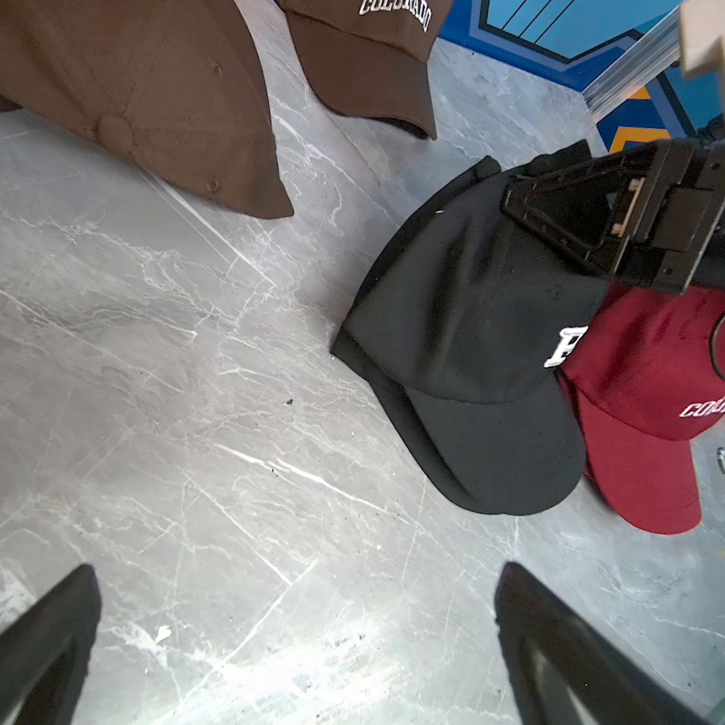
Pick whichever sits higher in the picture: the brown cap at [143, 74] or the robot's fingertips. the brown cap at [143, 74]
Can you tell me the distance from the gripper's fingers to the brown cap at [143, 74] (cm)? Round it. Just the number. 21
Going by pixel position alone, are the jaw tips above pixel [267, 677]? yes
